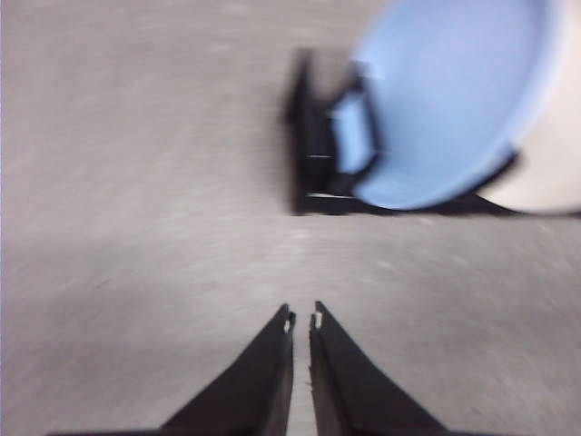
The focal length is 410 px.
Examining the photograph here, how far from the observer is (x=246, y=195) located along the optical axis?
36.2 centimetres

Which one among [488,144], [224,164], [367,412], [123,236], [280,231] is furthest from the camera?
[224,164]

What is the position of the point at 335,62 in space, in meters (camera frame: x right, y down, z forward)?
(0.039, -0.181, 0.482)

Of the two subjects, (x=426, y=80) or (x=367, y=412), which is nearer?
(x=367, y=412)

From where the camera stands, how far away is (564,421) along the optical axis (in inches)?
12.19

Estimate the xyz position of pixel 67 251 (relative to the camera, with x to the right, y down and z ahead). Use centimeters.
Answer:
(-17.1, 2.5, 30.3)

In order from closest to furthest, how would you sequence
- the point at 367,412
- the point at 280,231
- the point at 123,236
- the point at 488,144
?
the point at 367,412, the point at 488,144, the point at 123,236, the point at 280,231

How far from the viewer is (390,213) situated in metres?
0.385

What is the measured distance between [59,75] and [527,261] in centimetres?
46.9

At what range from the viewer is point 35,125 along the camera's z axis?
35.3 centimetres

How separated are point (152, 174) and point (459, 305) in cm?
28.1

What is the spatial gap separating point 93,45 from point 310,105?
0.240 m

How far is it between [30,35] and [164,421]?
1.262 feet

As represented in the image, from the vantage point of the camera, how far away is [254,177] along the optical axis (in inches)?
14.71

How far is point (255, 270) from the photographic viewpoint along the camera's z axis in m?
0.327

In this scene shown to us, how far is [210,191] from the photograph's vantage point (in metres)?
0.356

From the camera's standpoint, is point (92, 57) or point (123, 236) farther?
point (92, 57)

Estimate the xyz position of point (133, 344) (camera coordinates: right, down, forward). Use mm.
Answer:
(-114, 86, 280)

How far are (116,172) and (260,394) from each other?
31.4 cm

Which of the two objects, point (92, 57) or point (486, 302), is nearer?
point (486, 302)

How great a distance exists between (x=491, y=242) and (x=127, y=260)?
0.318m

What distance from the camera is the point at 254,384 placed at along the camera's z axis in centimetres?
8.1

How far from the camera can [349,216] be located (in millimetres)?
373
